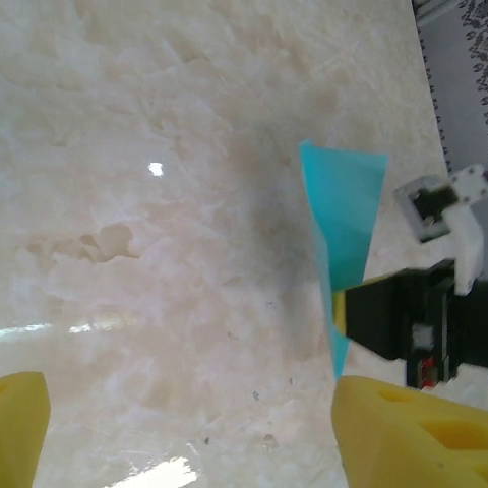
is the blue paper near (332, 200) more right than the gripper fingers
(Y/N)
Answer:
Y
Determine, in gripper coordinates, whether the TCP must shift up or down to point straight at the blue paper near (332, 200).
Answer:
down
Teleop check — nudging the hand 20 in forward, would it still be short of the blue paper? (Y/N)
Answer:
N
